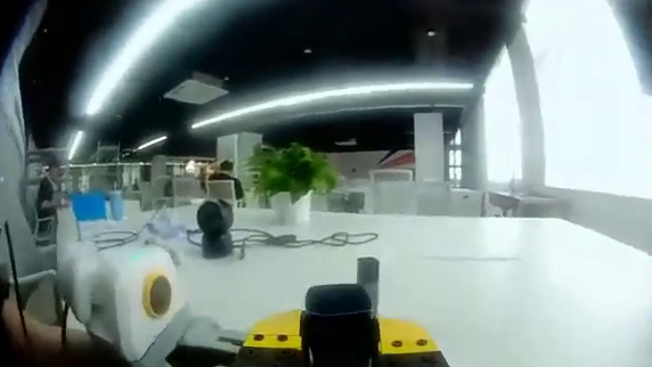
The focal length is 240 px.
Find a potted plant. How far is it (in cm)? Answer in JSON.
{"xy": [288, 173], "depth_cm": 86.5}
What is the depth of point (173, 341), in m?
0.107
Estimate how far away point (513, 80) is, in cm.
224.3
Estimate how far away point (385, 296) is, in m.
0.351
